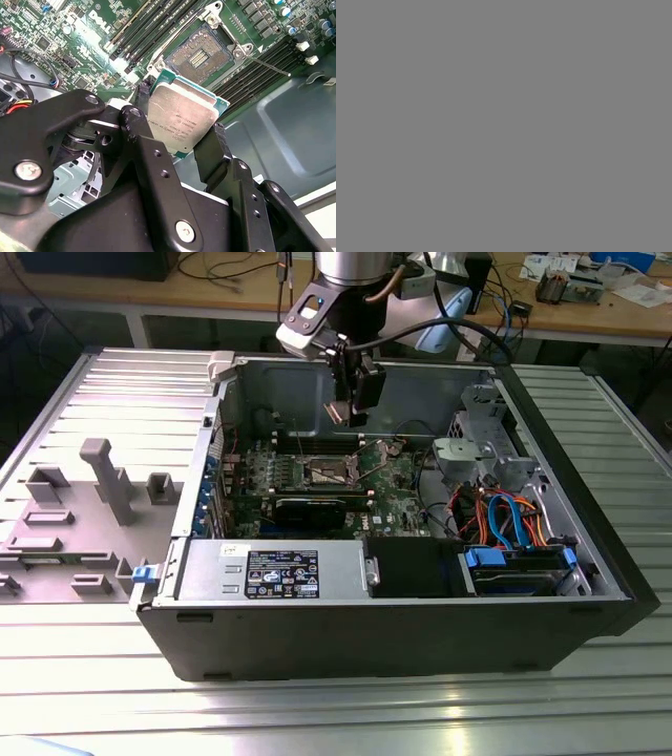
the spot at (126, 47) vs the cpu at (182, 115) closest: cpu at (182, 115)
the spot at (74, 117) vs the spot at (271, 36) closest: spot at (74, 117)
distance from camera to the spot at (25, 94) (millimetres): 270
the spot at (282, 82) depth estimate (millimetres): 280
